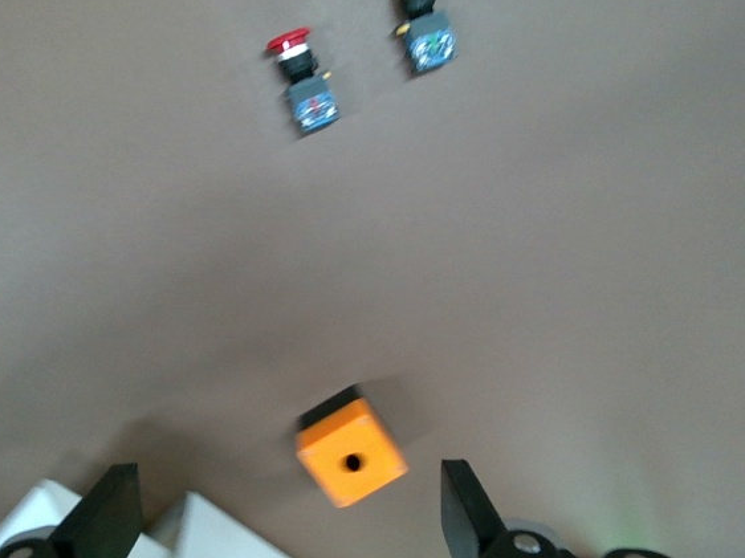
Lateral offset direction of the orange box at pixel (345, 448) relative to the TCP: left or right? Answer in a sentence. From the hand's current position, the orange box at pixel (345, 448) is to the right.
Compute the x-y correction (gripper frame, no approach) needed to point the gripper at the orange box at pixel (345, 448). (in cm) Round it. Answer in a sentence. The in-plane displacement from the gripper axis to the orange box at pixel (345, 448) amounts to 3 cm to the right and 13 cm down.
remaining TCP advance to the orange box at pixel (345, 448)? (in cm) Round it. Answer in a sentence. Measured along the approach axis, the fingertips are short of the orange box at pixel (345, 448) by 30 cm.
